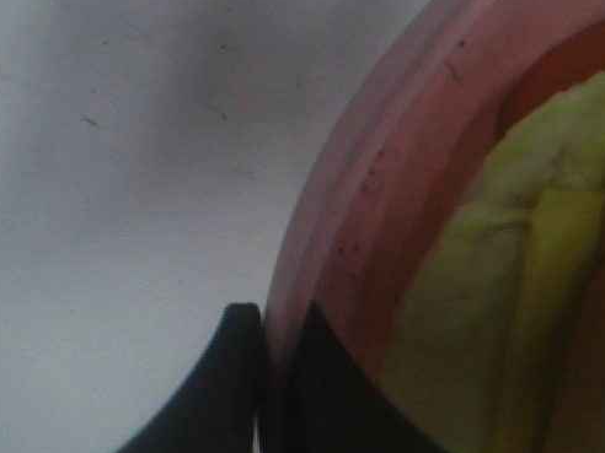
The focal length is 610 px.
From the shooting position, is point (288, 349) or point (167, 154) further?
point (167, 154)

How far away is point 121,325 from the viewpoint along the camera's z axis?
0.227 metres

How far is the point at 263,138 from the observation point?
0.226 meters

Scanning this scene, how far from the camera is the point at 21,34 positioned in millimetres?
180

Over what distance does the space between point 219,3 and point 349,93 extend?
6.2cm

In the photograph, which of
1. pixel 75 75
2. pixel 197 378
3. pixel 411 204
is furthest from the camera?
pixel 75 75

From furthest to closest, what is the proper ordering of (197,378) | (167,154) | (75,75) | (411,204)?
(167,154), (75,75), (411,204), (197,378)

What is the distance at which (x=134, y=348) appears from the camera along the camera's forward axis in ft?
0.763

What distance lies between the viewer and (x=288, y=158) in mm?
234

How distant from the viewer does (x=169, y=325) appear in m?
0.236

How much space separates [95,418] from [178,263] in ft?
0.221

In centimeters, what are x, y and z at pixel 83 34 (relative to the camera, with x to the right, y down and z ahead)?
(-6.9, -6.0, 18.8)

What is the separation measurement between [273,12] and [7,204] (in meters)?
0.110

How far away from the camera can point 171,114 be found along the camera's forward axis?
20.8 centimetres

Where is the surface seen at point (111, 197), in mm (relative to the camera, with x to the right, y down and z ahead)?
(-66, -10, 209)

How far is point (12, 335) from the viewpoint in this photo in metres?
0.211

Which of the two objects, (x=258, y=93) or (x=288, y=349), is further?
(x=258, y=93)

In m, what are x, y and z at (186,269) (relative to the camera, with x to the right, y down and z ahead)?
(-0.044, 0.016, 0.231)

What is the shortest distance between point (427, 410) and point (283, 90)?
0.132 meters

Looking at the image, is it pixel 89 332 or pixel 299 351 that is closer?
pixel 299 351

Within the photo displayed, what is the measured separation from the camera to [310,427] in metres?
0.078

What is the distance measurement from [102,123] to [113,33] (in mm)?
29
